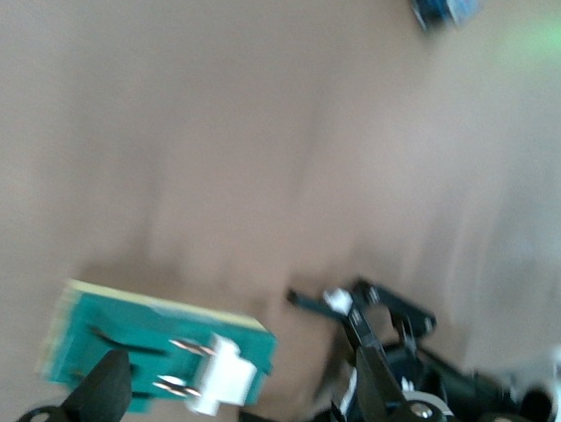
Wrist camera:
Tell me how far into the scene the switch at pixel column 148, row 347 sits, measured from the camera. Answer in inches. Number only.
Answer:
6.9
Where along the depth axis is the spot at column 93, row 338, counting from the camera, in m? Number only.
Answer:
0.174
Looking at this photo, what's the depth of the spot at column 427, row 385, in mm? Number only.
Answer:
266
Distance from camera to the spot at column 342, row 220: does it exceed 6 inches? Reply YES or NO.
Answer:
YES.
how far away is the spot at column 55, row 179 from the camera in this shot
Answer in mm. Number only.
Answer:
185
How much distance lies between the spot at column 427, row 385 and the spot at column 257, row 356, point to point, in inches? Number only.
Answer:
5.0
